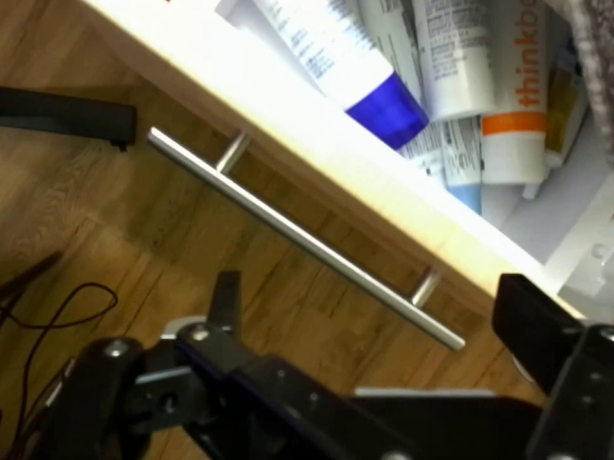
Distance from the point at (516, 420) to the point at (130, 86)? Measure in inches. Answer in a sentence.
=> The 3D distance between the point at (130, 86) and the point at (516, 420) comes to 36.9 in.
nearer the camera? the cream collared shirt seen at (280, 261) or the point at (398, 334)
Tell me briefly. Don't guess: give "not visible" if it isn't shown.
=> not visible
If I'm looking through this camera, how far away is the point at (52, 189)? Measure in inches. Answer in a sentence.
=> The photo places the point at (52, 189) at a depth of 34.9 in.
